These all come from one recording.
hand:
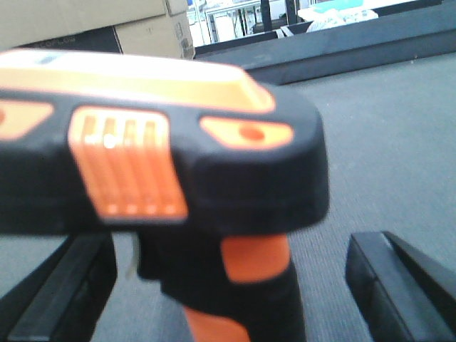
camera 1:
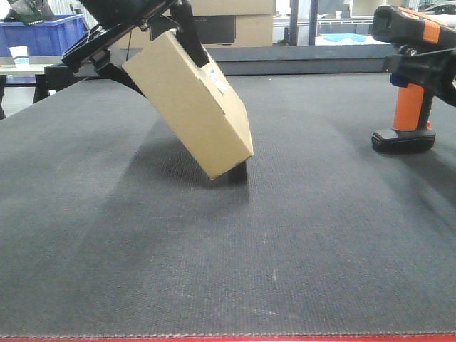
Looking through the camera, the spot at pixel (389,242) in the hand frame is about 103 millimeters away.
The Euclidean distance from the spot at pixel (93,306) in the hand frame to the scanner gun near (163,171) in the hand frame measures 85 millimeters.
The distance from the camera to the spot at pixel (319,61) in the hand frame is 658 millimeters.
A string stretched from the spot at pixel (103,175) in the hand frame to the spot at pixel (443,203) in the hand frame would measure 296 millimeters.
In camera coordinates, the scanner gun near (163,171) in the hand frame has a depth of 80 millimeters.
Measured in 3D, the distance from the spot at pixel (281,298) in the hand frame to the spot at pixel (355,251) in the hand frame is 31 millimeters.
